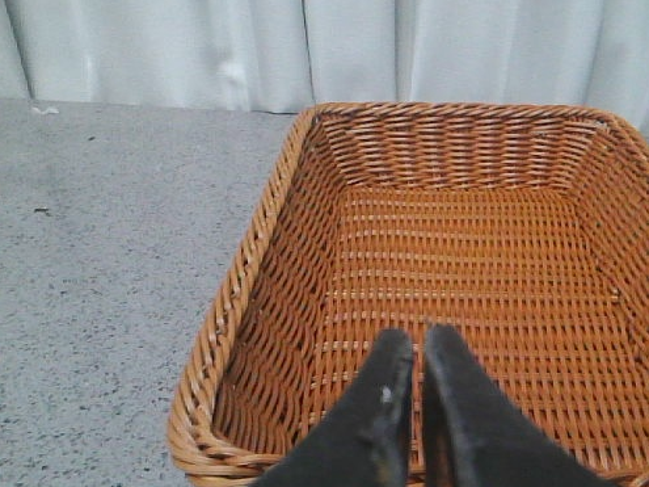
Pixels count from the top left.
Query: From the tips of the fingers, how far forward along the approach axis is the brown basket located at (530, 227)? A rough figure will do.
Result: 31 cm.
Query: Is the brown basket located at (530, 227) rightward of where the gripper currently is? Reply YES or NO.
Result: YES.
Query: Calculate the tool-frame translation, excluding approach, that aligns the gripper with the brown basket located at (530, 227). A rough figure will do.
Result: Right by 8 cm, down by 9 cm.
